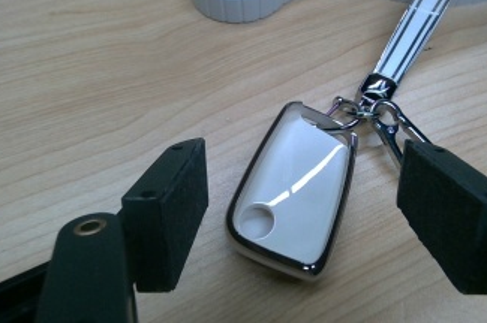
Q1. What would you say the width of the white key fob is?
A1. About 41mm.

Q2. I want the one farther from the camera, the silver carabiner seen at (384,106) or the white key fob.
A2. The silver carabiner.

